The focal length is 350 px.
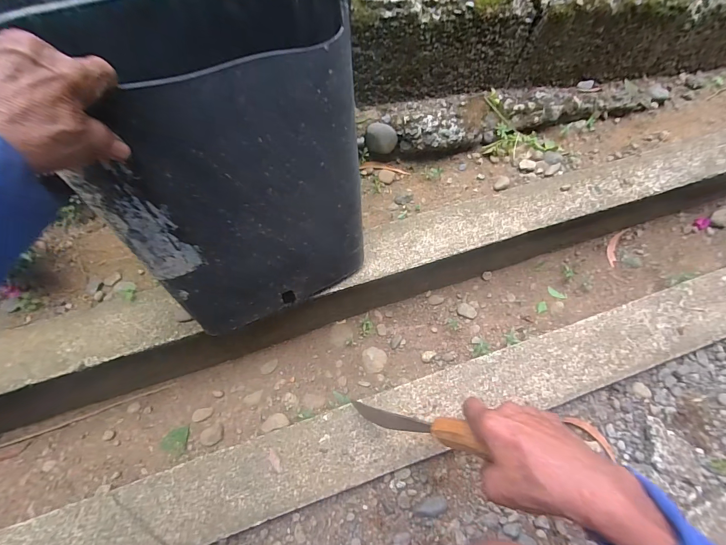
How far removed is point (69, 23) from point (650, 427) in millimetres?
938

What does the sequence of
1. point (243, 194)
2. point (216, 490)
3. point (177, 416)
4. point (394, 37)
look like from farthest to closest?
1. point (177, 416)
2. point (394, 37)
3. point (216, 490)
4. point (243, 194)

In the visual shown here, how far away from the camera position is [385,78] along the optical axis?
70.9 centimetres

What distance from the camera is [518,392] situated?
0.547m

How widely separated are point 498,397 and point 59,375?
69.8 centimetres

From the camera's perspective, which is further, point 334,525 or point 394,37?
point 394,37

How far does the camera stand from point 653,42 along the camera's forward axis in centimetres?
80.3

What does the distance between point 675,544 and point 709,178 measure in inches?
35.14

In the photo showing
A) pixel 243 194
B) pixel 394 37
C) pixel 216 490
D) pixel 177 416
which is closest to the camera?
pixel 243 194

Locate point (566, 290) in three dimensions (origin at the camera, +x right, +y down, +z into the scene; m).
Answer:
(0.485, 0.043, 0.831)

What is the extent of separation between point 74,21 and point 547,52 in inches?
32.82

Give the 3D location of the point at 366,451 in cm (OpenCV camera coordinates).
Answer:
(0.5, 26.0, 50.5)

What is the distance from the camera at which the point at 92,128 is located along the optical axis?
0.830ft

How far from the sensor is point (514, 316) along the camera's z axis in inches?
31.71

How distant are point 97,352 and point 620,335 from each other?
87.9 cm

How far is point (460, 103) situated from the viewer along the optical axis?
758mm

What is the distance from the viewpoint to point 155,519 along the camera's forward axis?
46.0 cm

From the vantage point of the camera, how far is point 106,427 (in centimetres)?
69.8

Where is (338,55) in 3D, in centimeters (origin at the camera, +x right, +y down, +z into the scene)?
(-2.5, -22.6, 36.3)

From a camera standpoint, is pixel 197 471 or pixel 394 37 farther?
pixel 394 37

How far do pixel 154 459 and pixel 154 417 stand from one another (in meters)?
0.079

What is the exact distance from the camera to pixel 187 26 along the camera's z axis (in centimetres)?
42.7

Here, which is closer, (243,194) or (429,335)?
(243,194)
